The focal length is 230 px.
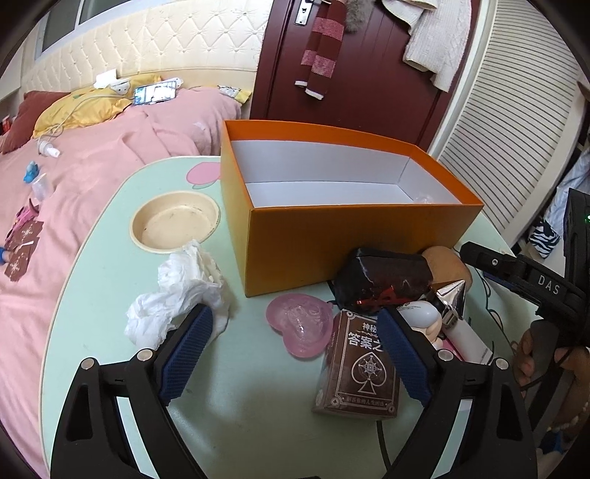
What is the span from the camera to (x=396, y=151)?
0.785ft

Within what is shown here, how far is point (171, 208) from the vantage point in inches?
7.57

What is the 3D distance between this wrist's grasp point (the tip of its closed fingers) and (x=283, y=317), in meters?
0.01

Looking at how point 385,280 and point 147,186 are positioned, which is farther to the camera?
point 147,186

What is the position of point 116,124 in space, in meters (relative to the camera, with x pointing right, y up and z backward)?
(-0.487, 0.338, -0.415)

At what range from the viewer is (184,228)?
0.588ft

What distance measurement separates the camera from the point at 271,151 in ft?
0.67

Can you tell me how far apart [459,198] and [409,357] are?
21.0cm

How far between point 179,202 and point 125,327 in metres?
0.13

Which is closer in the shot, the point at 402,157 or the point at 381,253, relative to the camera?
the point at 381,253

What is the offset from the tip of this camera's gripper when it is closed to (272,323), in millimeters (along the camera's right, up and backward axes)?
(-11, -7, 13)

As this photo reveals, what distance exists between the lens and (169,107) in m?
0.50

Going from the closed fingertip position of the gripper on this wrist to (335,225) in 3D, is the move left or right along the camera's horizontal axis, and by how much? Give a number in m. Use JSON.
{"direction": "right", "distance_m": 0.021}

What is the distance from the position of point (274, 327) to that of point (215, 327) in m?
0.03

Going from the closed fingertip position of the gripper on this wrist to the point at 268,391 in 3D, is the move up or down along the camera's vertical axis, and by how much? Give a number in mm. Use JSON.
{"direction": "down", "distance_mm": 37}

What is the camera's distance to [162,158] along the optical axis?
0.33 metres

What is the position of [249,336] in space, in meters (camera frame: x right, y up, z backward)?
(-0.024, -0.049, -0.116)

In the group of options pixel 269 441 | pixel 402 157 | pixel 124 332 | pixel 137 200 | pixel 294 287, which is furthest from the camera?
pixel 402 157

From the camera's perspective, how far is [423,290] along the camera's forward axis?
125 millimetres

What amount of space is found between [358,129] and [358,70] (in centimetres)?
26.1

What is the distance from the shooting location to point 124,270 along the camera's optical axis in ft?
0.41

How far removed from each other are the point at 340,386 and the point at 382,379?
2.3 centimetres

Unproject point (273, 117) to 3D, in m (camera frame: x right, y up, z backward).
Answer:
(-0.080, 0.522, -0.805)

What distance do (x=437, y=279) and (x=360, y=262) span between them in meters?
0.07

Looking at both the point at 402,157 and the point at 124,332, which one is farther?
the point at 402,157

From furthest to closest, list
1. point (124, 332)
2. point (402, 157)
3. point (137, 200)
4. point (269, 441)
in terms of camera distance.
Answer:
point (402, 157)
point (137, 200)
point (124, 332)
point (269, 441)

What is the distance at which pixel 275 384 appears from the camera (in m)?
0.10
